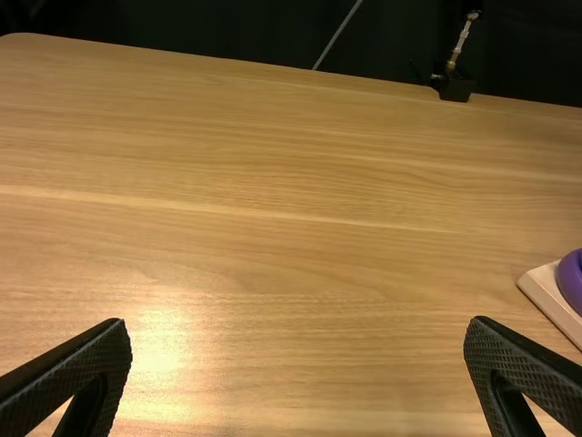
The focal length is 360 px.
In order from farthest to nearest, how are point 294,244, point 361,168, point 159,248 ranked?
point 361,168, point 294,244, point 159,248

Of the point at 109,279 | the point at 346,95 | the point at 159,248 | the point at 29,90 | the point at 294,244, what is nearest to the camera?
the point at 109,279

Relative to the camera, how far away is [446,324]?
0.826 ft

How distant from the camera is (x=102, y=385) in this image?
6.9 cm

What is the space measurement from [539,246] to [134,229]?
0.359m

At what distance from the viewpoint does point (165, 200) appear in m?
0.307

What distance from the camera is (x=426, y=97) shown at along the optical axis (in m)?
0.556

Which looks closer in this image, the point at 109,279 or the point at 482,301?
the point at 109,279

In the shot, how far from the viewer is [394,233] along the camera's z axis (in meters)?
0.316

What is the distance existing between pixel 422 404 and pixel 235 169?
0.828ft

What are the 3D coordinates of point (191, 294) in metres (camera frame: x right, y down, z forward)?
(-0.070, 0.053, 0.243)

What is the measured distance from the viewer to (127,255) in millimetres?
259

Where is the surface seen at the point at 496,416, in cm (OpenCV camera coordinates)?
(4.0, 4.0, 7.0)

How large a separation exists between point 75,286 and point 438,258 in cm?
27.6

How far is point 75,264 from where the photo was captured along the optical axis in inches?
9.74

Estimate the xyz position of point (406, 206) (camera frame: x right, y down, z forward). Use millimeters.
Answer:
(109, -10, 346)

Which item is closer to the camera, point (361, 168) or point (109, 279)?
point (109, 279)

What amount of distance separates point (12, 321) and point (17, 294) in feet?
0.066

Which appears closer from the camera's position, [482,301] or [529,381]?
[529,381]

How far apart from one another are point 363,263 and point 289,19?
1.493 ft

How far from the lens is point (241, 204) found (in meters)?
0.317

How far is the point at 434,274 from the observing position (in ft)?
0.938

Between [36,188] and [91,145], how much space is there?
7.4 cm
